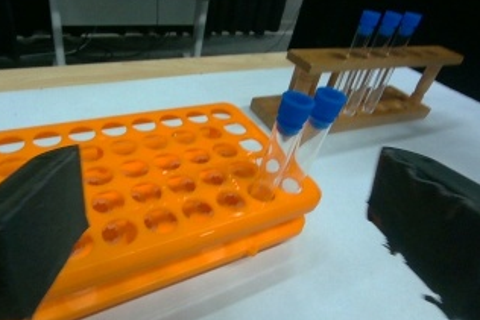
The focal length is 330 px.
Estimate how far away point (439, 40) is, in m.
1.007
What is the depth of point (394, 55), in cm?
36.1
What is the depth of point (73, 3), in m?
1.532
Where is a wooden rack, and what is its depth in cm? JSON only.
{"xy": [400, 108], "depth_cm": 42.2}
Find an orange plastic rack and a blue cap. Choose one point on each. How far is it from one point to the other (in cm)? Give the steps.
Orange plastic rack: pixel (178, 220), depth ≈ 17.9 cm
Blue cap: pixel (296, 102), depth ≈ 16.3 cm
Difference across the image ≈ 8.6 cm
Depth difference = 17.9 - 16.3 = 1.6 cm
Distance = √(difference across the image² + depth difference²) = √(8.6² + 1.6²) = 8.7 cm
